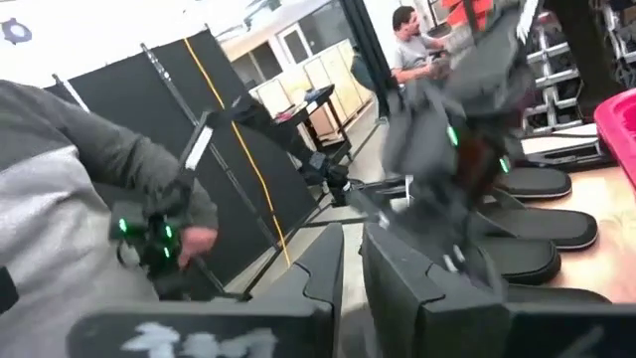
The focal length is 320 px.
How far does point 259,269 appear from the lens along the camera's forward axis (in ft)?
8.100

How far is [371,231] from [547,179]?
2.028 feet

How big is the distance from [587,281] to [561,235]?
0.255 ft

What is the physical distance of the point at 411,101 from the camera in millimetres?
262

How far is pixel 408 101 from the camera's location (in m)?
0.264

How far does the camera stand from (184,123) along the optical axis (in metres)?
2.236

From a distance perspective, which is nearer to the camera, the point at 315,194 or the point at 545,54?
the point at 545,54

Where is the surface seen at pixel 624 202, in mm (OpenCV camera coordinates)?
(471, 34, 487)

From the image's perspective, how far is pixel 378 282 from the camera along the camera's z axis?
0.084 metres

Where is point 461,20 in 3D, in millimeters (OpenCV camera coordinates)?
(995, -1117, 2213)

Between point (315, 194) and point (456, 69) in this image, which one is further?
point (315, 194)

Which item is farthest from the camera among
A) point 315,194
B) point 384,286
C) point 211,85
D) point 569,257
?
point 315,194

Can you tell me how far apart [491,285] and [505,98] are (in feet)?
0.543

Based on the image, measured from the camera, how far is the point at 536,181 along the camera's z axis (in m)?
0.576

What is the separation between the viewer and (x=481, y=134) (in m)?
0.279

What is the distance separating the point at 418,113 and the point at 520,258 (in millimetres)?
343

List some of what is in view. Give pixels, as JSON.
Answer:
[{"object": "grey sleeve", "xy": [134, 159]}]

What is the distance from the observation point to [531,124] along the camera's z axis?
2.077 metres
